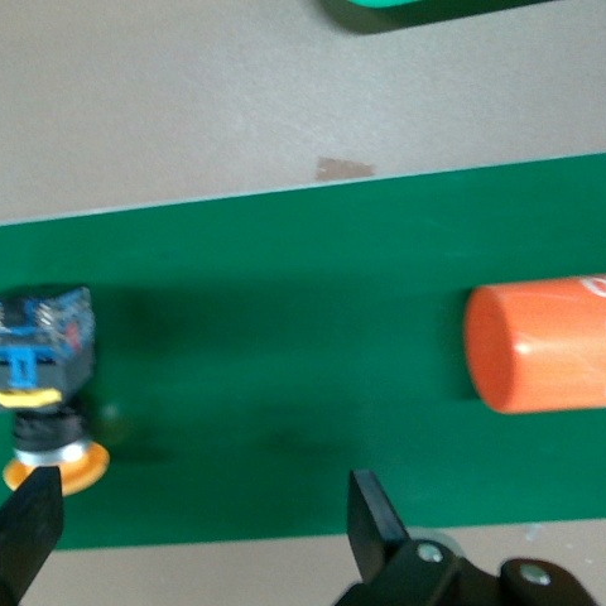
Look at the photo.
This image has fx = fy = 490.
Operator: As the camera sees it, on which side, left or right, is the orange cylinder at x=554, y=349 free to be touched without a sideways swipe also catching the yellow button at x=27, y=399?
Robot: Right
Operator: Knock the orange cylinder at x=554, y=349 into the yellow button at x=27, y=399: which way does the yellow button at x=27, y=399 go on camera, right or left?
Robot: Left
